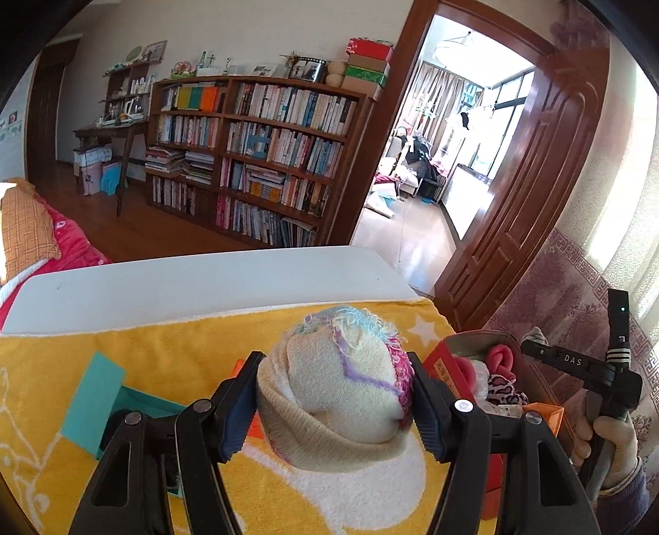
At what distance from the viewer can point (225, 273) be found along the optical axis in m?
0.380

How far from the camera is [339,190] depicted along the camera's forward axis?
1381mm

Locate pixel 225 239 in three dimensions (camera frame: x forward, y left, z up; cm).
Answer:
(159.8, 73.5, 34.3)

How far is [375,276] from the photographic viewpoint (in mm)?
484

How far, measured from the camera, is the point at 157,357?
0.230 meters

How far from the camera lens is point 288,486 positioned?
17.2cm

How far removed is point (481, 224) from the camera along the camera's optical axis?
130.8 cm

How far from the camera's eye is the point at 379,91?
1006mm

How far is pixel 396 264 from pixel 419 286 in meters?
0.276

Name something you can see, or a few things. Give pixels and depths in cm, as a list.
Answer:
- cream sock ball [336, 391]: 8.1 cm

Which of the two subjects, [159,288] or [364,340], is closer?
[364,340]

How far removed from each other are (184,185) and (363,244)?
1.546m

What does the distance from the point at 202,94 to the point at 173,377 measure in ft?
5.997

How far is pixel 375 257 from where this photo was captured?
545 mm

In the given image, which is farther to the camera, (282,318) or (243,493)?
(282,318)

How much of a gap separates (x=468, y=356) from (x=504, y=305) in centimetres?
60.5

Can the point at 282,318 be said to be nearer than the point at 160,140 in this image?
Yes

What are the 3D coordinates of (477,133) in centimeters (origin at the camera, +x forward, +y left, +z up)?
(209.8, -161.9, 175.5)
